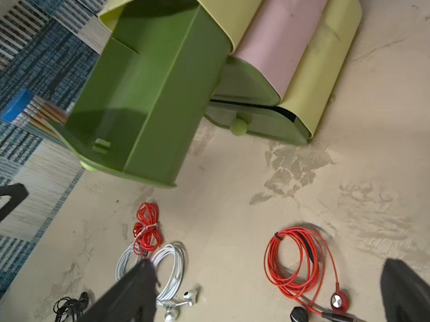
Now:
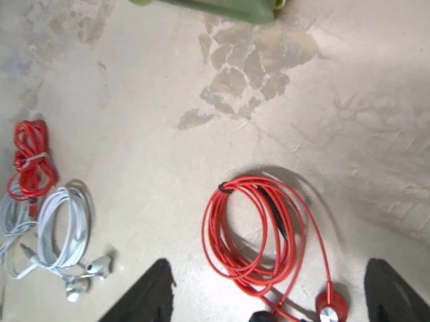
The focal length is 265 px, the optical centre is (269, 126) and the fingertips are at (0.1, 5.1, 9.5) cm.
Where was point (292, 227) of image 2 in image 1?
[317, 256]
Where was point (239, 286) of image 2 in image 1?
[283, 294]
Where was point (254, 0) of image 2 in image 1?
[297, 134]
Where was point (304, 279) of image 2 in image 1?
[324, 288]
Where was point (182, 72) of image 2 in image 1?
[254, 172]
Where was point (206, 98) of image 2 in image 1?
[267, 186]
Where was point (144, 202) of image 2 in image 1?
[223, 251]
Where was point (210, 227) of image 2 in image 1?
[268, 259]
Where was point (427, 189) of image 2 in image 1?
[388, 230]
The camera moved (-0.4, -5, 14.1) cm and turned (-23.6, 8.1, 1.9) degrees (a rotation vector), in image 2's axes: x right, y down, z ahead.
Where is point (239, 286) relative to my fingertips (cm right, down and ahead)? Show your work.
Same point in image 1: (283, 294)
Lens distortion: small
Without the rotation = (283, 294) rotated by (23.6, -8.1, -1.9) degrees = (249, 167)
Disparity in y = 167 - 286 = -119 px
Pixels from centre = 167 - 126 = 41 px
Depth = (focal length * move down - pixels from centre * move ahead) / disparity = (265 * (-5) - 41 * 14.1) / (-119) = (-1325 - 578.1) / (-119) = -1903.1 / (-119) = 16.0 cm
Right of the camera: about -1.8 cm
Down from the camera: about 9.1 cm
From the fingertips = (right, down, depth) - fingertips = (-1.8, 9.1, 16.0) - (0.1, 5.1, 9.5) = (-1.9, 4.0, 6.5) cm
Would the fingertips close on that exact spot? no
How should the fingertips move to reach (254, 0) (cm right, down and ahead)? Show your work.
Same point in image 1: (297, 134)
Lens distortion: small, but non-square pixels can throw off triangulation
Depth: about 15.2 cm
Right of the camera: about -0.9 cm
Down from the camera: about -6.7 cm
From the fingertips = (right, down, depth) - fingertips = (-0.9, -6.7, 15.2) - (0.1, 5.1, 9.5) = (-1.0, -11.8, 5.7) cm
Would the fingertips close on that exact spot? no
